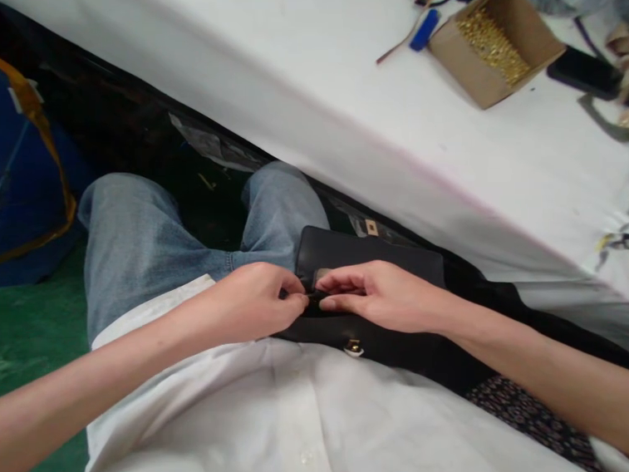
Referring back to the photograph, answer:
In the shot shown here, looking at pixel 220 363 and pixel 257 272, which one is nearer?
pixel 257 272

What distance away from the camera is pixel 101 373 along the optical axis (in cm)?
13.5

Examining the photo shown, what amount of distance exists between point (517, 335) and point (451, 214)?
0.278 meters

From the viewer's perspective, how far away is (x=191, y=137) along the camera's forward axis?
919 millimetres

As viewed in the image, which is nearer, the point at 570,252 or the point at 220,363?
the point at 220,363

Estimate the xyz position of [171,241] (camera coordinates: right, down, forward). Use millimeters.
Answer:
(-220, 11, 377)

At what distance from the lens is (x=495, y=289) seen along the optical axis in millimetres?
1257

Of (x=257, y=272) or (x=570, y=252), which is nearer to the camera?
(x=257, y=272)

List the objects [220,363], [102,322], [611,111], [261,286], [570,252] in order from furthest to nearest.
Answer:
[611,111]
[570,252]
[102,322]
[220,363]
[261,286]

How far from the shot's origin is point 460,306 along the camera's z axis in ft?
0.763

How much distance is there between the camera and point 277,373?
9.73 inches

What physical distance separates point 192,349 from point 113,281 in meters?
0.247

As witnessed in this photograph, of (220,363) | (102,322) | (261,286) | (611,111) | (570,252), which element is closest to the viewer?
(261,286)

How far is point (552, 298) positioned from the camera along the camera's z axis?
586 mm

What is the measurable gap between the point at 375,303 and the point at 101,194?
1.471 feet

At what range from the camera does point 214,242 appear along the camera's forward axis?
0.988 metres

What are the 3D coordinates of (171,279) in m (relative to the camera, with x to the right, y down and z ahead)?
(-0.212, 0.086, 0.359)

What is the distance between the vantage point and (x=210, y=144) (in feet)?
3.088

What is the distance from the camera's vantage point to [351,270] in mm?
282

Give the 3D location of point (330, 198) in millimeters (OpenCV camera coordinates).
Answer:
(60, -202, 1087)

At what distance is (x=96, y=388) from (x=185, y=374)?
0.147 m

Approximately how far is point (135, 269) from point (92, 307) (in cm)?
8.6

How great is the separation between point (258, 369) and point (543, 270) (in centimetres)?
54.6
